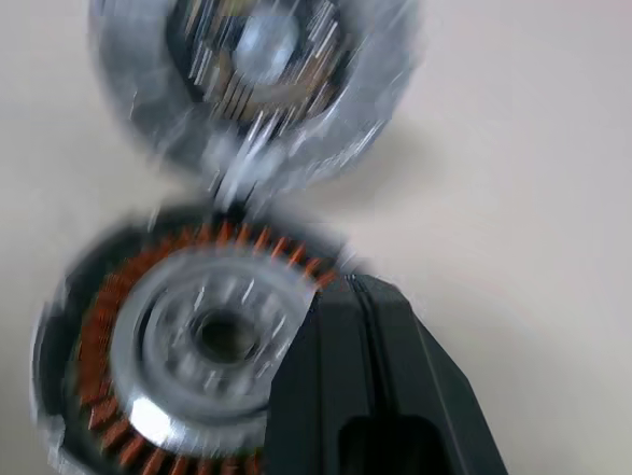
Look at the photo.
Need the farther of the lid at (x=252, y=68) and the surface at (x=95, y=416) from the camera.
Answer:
the lid at (x=252, y=68)
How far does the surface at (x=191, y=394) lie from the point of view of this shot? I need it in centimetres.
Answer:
roughly 10.6 cm
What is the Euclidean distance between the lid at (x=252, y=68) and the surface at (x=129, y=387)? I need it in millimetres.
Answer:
roughly 96 mm
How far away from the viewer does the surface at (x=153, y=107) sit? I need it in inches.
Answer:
roughly 4.7 in
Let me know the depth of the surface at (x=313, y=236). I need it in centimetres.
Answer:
roughly 14.5 cm
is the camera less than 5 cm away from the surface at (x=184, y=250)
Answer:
no
